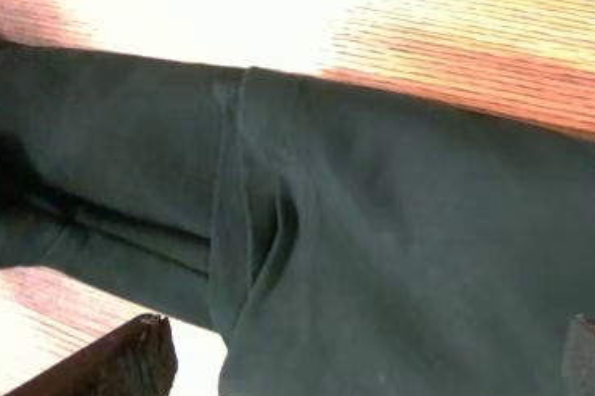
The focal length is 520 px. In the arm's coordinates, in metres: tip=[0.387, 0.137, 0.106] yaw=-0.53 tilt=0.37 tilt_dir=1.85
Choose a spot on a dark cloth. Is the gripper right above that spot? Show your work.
Dark cloth: at (385, 231)
Where the gripper would land: (446, 194)
Gap right in the image ≈ -0.024 m
Gap up in the image ≈ -0.017 m
Image right, in the arm's axes = (cos(yaw), sin(yaw)) = (cos(-0.53), sin(-0.53)) = (0.863, -0.506)
Image up, in the arm's axes = (-sin(yaw), cos(yaw)) = (0.506, 0.863)
Move = gap right × image right + gap up × image up = -0.024 × (0.863, -0.506) + (-0.017) × (0.506, 0.863) = (-0.029, -0.003) m
Target = tip + move = (0.387, 0.137) + (-0.029, -0.003) = (0.358, 0.134) m
Distance to move = √((-0.029)² + (-0.003)²) = 0.029 m
Lined up (within 0.02 m)? 0.029 ≥ 0.02, so no
